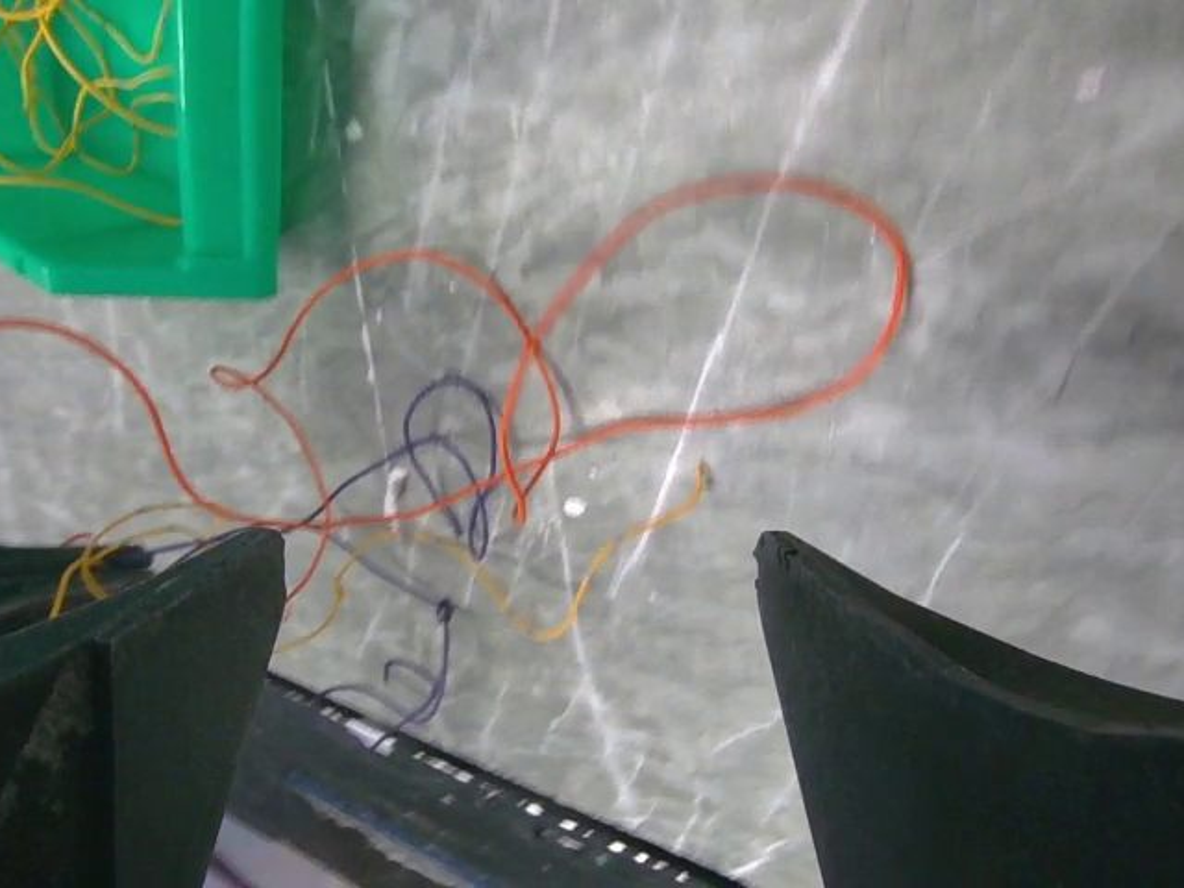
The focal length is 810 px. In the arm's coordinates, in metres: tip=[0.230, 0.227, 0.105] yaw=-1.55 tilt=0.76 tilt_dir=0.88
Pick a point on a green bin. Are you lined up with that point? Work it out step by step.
Green bin: at (234, 167)
Going straight down, the gripper lands at: (731, 398)
Gap right in the image ~ -0.149 m
Gap up in the image ~ 0.058 m
Image right, in the arm's axes = (cos(yaw), sin(yaw)) = (cos(-1.55), sin(-1.55)) = (0.021, -1.000)
Image up, in the arm's axes = (-sin(yaw), cos(yaw)) = (1.000, 0.021)
Move = gap right * image right + gap up * image up = -0.149 * (0.021, -1.000) + 0.058 * (1.000, 0.021) = (0.055, 0.150) m
New position = tip + move = (0.230, 0.227) + (0.055, 0.150) = (0.285, 0.377) m
Length of the move = sqrt(0.055**2 + 0.150**2) = 0.160 m
Lined up (within 0.02 m)? 0.160 >= 0.02, so no
